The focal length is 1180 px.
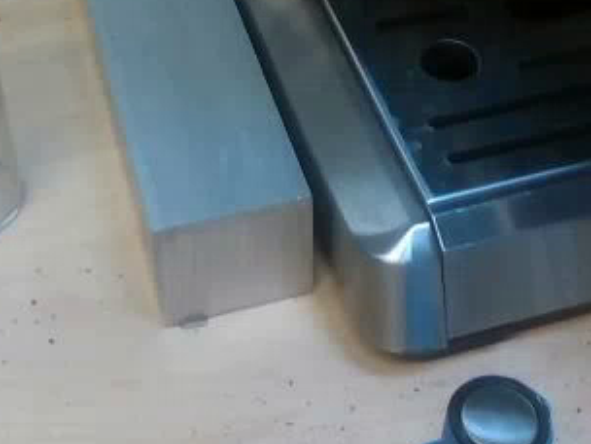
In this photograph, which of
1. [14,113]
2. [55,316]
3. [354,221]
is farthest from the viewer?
[14,113]

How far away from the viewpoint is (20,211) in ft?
1.39

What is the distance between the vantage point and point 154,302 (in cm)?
39.7

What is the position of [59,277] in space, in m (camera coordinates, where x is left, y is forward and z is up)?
(0.081, 0.403, -0.019)

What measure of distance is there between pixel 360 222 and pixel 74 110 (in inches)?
6.07

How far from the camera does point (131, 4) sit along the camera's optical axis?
1.360 ft

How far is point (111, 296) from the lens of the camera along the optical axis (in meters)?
0.40

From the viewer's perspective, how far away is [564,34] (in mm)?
394

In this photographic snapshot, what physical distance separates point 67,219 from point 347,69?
115 millimetres

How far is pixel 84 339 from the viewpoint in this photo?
0.39 m

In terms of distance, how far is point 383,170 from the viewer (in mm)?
359

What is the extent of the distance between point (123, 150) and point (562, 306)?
150 millimetres

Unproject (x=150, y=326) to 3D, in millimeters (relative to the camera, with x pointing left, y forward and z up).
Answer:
(48, 391, -34)

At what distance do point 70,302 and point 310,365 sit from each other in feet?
0.28

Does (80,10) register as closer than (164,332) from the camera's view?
No

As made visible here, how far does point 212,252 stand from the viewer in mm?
366

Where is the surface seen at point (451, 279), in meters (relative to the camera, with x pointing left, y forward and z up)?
(-0.046, 0.350, -0.017)

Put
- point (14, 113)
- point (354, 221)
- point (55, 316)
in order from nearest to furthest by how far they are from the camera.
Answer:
point (354, 221), point (55, 316), point (14, 113)

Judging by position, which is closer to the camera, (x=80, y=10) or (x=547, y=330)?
(x=547, y=330)

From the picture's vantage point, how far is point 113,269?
40.5 cm

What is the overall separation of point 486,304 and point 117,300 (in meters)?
0.12

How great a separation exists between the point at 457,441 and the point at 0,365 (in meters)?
0.16
